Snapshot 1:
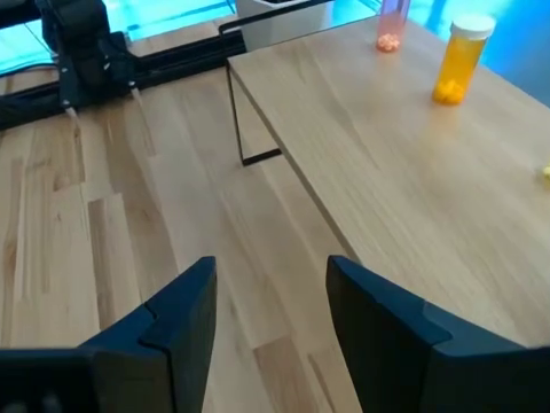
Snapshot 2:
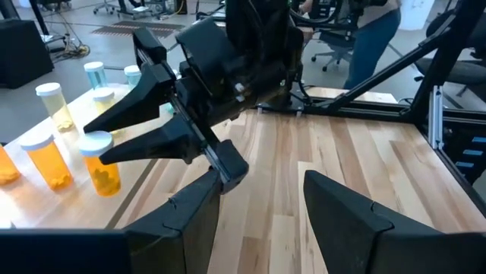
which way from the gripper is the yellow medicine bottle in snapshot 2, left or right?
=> left
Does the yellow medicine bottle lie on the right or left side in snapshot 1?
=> right
